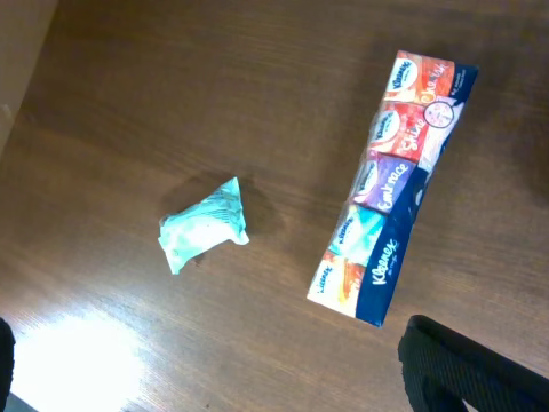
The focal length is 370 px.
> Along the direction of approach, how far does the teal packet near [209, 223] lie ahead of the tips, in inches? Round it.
12 inches
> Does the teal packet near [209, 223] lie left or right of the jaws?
left
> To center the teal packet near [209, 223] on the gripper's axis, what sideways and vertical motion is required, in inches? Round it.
left 1 inch, down 5 inches
